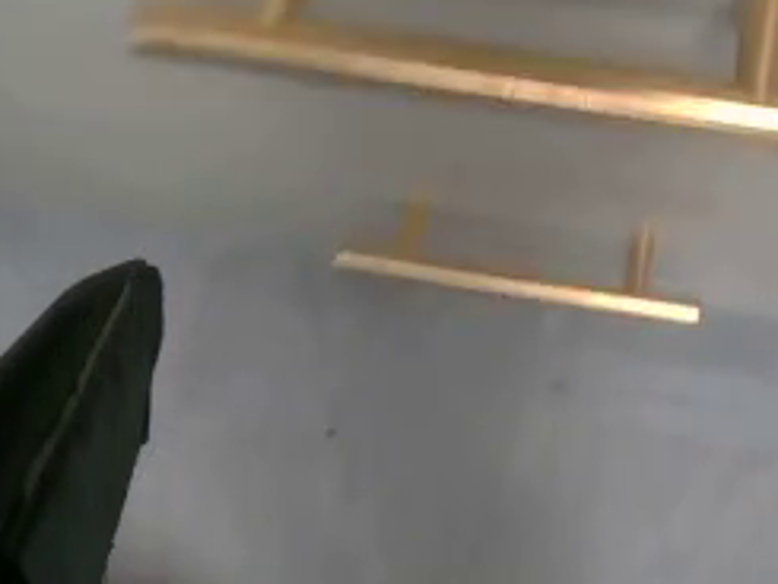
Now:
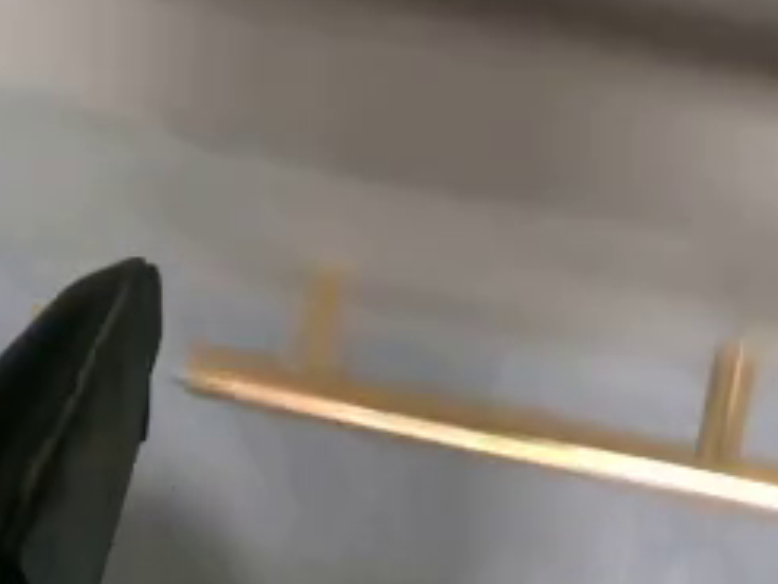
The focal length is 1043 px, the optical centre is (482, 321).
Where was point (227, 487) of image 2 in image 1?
[227, 573]
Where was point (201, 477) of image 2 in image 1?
[199, 554]
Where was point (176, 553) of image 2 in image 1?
out of view
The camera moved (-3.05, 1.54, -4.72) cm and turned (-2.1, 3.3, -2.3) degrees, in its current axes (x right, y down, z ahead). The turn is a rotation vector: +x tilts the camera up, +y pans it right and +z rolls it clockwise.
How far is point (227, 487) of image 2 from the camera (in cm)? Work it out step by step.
Match in image 1: (227, 573)
Lens distortion: small
Without the rotation = (227, 573) rotated by (2.1, -3.3, 2.3) degrees = (155, 525)
Disparity in x = 155 - 227 = -72 px
Pixels from centre = 155 - 482 = -327 px
Depth = (focal length * move right - pixels from centre * move ahead) / disparity = (1043 * (-3.05) - (-327) * (-4.72)) / (-72) = (-3181.15 - 1543.44) / (-72) = -4724.59 / (-72) = 65.6 cm
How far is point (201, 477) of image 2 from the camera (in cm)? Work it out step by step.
Match in image 1: (199, 554)
Lens distortion: small
Without the rotation = (199, 554) rotated by (2.1, -3.3, 2.3) degrees = (127, 505)
Disparity in x = 127 - 201 = -74 px
Pixels from centre = 127 - 482 = -355 px
Depth = (focal length * move right - pixels from centre * move ahead) / disparity = (1043 * (-3.05) - (-355) * (-4.72)) / (-74) = (-3181.15 - 1675.6) / (-74) = -4856.75 / (-74) = 65.6 cm
